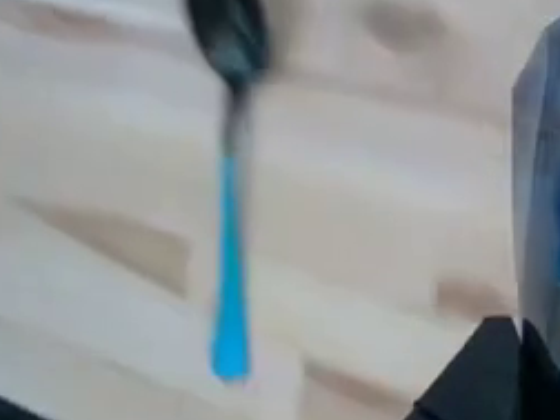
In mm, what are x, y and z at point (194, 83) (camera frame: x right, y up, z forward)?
(-36, 58, 350)

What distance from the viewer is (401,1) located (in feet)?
0.937

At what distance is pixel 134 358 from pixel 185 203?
0.096 m

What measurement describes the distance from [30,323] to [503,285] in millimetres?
279

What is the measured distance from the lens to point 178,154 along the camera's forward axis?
36.3 centimetres

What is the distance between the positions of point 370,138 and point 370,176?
1.6 cm

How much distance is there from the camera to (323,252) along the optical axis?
0.328 metres

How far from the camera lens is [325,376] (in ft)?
1.118

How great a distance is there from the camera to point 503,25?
0.264 meters

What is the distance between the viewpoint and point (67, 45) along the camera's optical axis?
0.387 meters

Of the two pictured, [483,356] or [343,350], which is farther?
[343,350]

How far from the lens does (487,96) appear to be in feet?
0.893

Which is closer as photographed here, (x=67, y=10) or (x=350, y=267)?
(x=350, y=267)

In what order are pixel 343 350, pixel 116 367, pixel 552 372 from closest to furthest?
1. pixel 552 372
2. pixel 343 350
3. pixel 116 367

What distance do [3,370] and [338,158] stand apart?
0.262 m

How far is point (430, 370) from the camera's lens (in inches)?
12.17

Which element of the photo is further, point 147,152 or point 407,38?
point 147,152

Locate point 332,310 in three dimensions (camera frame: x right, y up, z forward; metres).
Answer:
(0.025, -0.046, 0.332)

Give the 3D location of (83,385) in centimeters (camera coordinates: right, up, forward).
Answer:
(-10.4, -9.7, 43.2)

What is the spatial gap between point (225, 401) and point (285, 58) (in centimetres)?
17.3

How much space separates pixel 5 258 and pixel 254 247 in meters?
0.167

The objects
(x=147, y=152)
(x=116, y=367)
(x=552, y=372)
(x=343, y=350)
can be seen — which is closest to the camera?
(x=552, y=372)

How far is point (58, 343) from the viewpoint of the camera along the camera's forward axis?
435 mm
